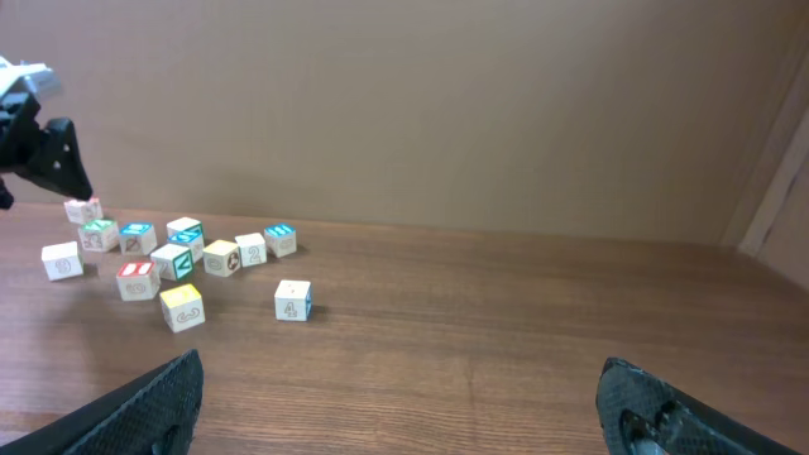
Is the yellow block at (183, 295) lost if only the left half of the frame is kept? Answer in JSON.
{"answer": "no"}
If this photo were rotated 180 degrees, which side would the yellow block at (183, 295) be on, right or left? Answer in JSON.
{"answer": "right"}
